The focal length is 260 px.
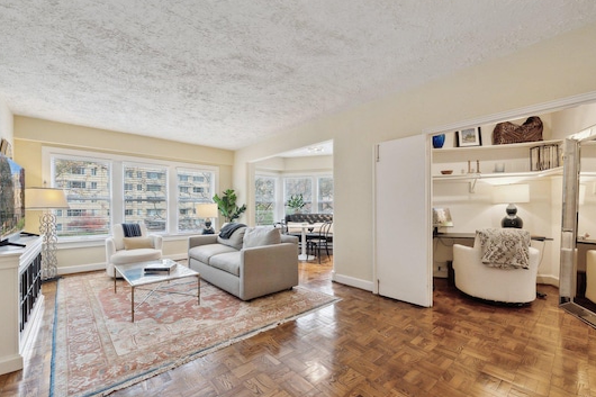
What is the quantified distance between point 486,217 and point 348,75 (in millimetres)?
3170

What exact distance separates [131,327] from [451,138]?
4869 mm

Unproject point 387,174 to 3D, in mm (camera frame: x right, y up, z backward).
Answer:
(1141, 292, -3373)

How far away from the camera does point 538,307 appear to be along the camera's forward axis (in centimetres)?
302

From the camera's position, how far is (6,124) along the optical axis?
3.56 m

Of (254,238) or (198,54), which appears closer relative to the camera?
(198,54)

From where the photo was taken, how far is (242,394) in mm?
1604

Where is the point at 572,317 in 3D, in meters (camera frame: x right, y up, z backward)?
(2.87, -1.26, -2.73)

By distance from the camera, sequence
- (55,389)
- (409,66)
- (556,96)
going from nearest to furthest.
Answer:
(55,389) < (556,96) < (409,66)

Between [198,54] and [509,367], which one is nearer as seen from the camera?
[509,367]

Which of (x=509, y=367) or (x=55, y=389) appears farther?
(x=509, y=367)

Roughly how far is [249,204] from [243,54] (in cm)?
424

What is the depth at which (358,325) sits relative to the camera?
2.56 m

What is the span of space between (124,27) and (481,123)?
3335mm

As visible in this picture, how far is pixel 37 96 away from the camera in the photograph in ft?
10.9

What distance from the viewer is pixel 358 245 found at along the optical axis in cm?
378

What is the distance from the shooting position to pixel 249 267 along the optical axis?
3.11 meters

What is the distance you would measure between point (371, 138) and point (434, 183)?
160 centimetres

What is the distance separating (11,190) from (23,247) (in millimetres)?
809

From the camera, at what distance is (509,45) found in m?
2.43

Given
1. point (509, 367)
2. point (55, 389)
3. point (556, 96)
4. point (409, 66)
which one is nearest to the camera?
point (55, 389)

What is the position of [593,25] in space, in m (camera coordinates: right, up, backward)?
(2.32, 1.35, -2.14)

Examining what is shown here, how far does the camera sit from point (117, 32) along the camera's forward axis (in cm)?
214
